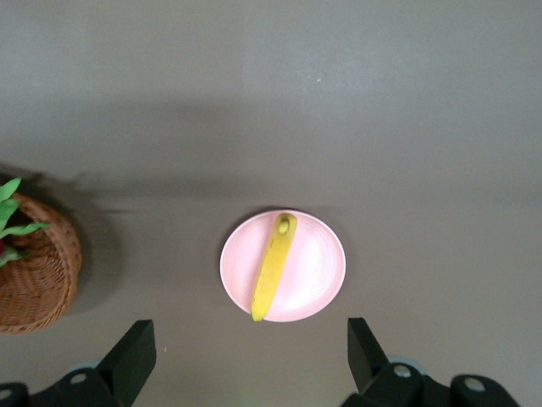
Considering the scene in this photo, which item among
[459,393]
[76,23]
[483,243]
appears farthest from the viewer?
[483,243]

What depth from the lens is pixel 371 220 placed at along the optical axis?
0.52 m

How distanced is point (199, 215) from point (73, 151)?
0.21 metres

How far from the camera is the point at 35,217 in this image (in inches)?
16.94

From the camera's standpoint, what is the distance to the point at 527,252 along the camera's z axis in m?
0.54

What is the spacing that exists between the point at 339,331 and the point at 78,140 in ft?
1.73

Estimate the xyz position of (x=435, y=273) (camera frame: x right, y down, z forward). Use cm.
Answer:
(27.5, 11.6, 55.0)

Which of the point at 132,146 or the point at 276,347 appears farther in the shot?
the point at 276,347

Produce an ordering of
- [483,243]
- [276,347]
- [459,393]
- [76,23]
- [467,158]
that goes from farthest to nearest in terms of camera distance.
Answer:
[276,347] > [483,243] > [467,158] > [76,23] > [459,393]

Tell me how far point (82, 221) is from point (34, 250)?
0.09 meters

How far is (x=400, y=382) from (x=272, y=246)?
1.307 feet

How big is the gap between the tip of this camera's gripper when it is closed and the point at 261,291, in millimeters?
355

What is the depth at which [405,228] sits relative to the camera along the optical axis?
523 mm

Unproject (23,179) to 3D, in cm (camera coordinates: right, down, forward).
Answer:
(-37.6, -3.8, 48.9)

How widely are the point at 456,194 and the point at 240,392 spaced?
1.734 feet

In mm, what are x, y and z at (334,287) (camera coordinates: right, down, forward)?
(100, 134, 536)

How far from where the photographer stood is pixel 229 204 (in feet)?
1.67

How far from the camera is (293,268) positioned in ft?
1.76

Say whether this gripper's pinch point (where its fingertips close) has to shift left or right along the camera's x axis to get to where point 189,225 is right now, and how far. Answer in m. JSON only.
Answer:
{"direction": "left", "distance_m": 0.121}

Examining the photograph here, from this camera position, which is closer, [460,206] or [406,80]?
[406,80]

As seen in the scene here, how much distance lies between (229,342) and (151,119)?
401 millimetres

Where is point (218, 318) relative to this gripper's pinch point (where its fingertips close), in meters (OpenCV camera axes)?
(-0.084, 0.140, 0.411)

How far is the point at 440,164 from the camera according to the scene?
49.1 centimetres

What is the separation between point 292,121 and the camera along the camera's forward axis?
1.540 ft

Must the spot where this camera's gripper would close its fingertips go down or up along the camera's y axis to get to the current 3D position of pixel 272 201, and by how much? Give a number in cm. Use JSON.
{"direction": "up", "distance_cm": 6.5}

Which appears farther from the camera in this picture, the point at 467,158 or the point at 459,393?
the point at 467,158

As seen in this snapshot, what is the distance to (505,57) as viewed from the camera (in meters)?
0.44
